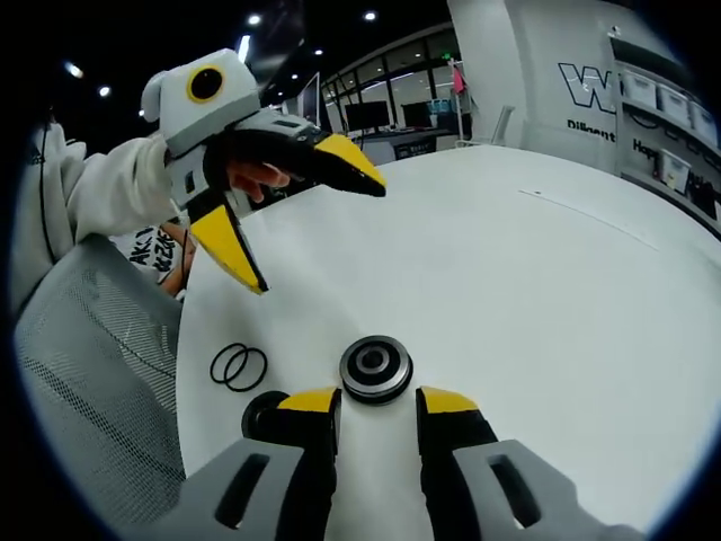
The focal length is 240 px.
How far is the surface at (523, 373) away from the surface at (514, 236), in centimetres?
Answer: 18.3
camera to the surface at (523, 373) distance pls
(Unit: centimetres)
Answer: 11.9
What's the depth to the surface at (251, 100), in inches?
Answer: 4.8
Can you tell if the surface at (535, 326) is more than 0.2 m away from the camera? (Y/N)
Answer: N
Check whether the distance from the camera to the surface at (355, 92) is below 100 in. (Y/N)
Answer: N
